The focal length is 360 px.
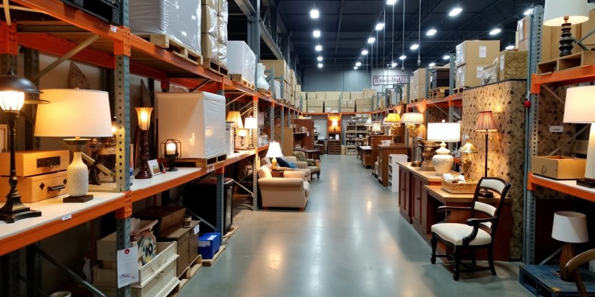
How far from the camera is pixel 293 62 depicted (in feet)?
67.8

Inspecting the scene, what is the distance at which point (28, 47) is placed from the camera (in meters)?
2.79

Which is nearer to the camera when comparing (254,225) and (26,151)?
(26,151)

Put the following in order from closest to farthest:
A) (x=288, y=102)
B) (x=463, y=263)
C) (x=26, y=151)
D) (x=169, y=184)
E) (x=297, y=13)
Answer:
(x=26, y=151) → (x=169, y=184) → (x=463, y=263) → (x=288, y=102) → (x=297, y=13)

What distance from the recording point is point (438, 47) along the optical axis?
19.8 m

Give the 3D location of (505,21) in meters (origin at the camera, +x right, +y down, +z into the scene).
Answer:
(7.47, -4.57, 13.04)

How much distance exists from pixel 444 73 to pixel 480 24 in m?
8.38

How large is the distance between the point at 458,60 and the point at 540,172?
11.0 feet

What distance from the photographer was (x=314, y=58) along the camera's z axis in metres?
23.1

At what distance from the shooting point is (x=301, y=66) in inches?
979

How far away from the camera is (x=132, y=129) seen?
4371mm

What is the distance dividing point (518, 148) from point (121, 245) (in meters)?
4.29

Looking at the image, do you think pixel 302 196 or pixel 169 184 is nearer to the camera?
pixel 169 184

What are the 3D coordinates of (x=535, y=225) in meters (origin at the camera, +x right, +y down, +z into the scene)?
(2.64, 0.86, 4.03)

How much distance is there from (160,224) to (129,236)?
3.75 feet

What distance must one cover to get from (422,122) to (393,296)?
515cm

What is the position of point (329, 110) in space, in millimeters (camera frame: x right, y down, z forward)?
(1812, -2177, 20812)

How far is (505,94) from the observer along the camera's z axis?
4.35 m

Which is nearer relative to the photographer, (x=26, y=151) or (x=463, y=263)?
(x=26, y=151)

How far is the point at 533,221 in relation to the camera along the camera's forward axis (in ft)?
13.0

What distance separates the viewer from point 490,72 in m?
4.96

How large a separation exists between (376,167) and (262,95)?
209 inches

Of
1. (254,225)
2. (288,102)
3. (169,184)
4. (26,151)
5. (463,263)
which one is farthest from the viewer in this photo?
(288,102)
